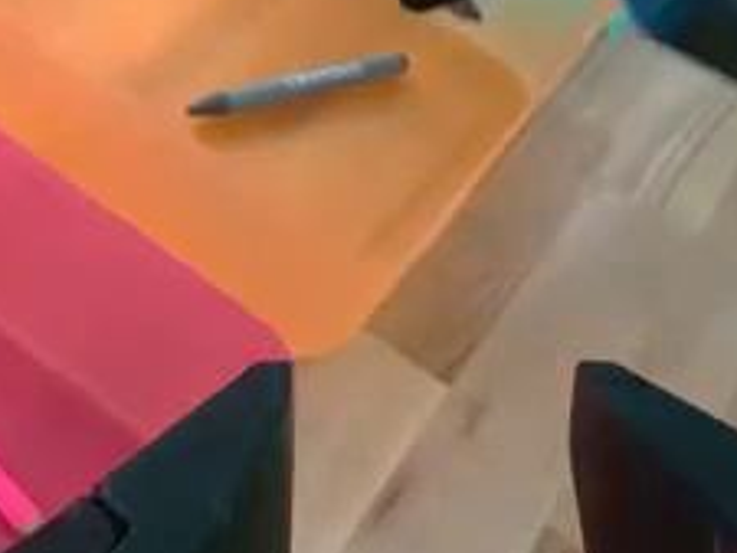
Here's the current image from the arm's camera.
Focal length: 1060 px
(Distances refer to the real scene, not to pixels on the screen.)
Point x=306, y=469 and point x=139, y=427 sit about 0.05 m from each other.
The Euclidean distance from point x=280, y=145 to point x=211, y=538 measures 0.30 m.
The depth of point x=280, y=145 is 0.36 m.
